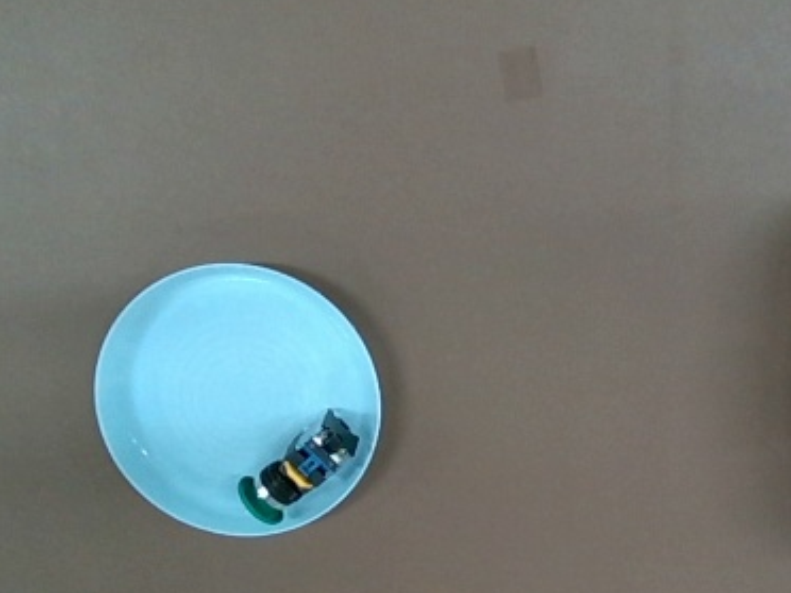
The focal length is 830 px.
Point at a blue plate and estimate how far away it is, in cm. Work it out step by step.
Position in the image: (224, 360)
Edge pixels: (110, 336), (368, 465)
Size in the image = √((368 − 110)² + (465 − 336)²) = 288 px
Real size ≈ 18.4 cm
Distance = focal length × real size / size in the image = 830 × 18.4 / 288 = 53.0 cm
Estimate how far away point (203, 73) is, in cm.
50.2
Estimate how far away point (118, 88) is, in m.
0.503
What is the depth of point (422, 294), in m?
0.537
